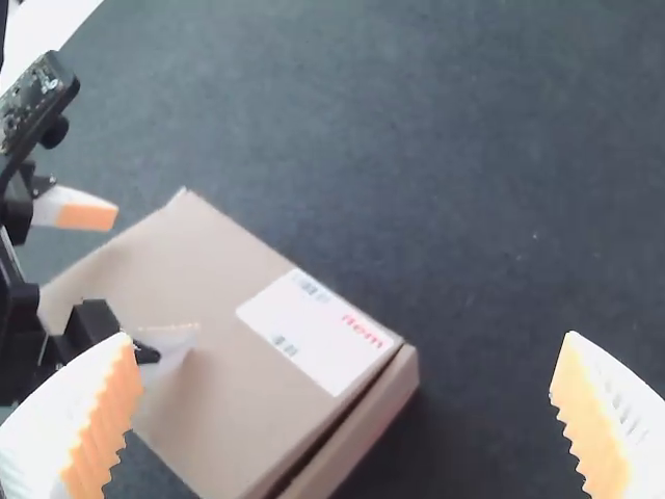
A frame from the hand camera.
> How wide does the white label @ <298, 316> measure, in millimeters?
Around 40 millimeters, I'd say.
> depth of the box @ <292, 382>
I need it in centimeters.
It's 27.7 centimeters away.
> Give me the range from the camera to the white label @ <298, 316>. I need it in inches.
Depth: 11.5 inches.
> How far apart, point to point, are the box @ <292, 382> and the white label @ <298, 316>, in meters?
I'd say 0.035 meters.
